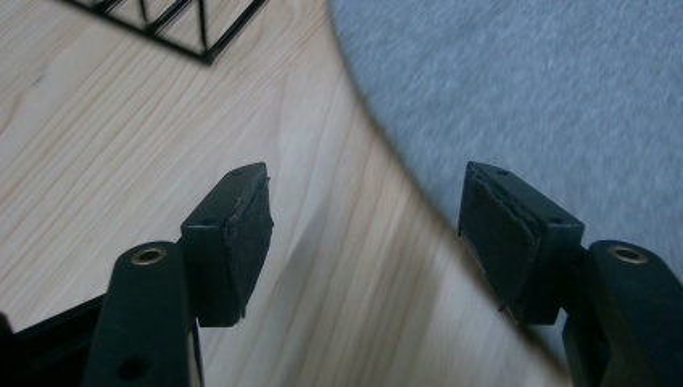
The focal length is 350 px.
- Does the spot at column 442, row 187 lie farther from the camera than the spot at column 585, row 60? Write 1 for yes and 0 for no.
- 0
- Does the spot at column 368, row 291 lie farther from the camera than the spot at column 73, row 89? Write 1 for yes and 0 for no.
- 0
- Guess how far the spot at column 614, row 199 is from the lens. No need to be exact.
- 0.12 meters
